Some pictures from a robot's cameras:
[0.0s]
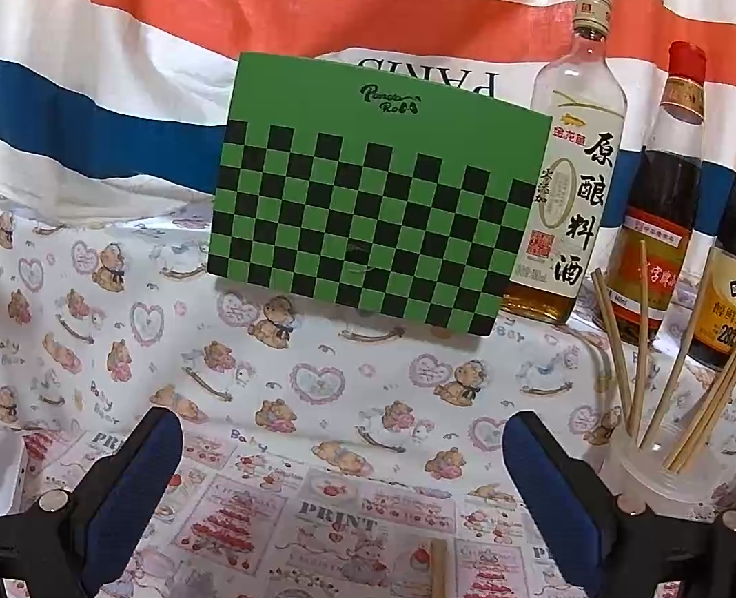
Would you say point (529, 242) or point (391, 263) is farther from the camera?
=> point (529, 242)
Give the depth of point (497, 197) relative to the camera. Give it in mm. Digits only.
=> 216
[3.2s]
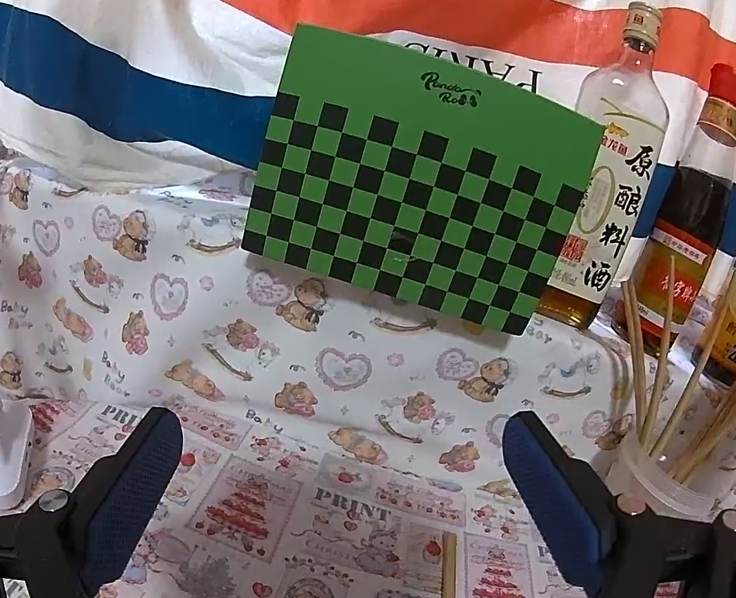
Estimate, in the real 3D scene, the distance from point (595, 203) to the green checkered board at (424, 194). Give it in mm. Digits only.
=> 136
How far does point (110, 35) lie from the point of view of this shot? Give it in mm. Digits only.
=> 220
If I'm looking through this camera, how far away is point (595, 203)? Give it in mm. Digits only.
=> 258
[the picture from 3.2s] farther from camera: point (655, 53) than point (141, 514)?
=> yes
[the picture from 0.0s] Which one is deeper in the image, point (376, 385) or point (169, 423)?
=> point (376, 385)
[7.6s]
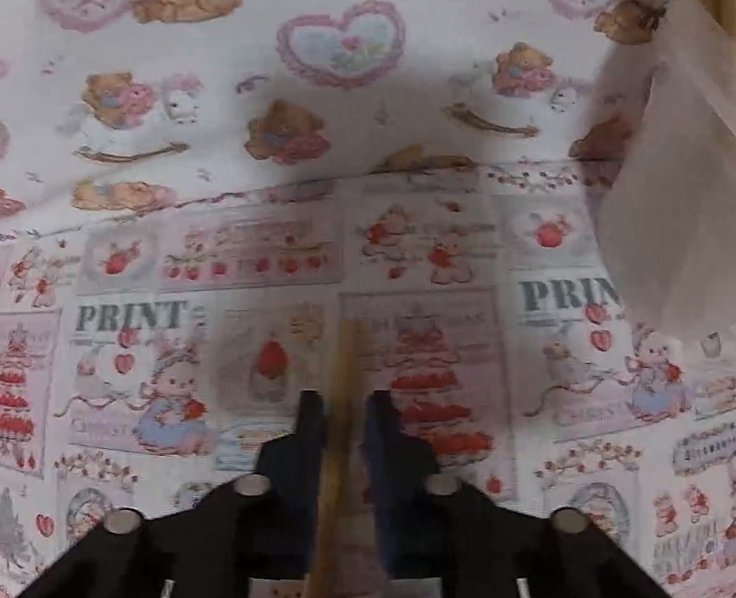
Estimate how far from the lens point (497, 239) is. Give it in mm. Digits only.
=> 153
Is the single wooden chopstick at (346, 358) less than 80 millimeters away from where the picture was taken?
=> no
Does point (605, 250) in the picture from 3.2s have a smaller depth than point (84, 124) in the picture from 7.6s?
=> no
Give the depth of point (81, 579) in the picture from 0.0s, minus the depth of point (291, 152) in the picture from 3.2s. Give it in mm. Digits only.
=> -164
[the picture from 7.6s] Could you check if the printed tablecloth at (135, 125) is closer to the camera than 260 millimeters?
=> yes
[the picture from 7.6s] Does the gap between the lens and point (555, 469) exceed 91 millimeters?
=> yes
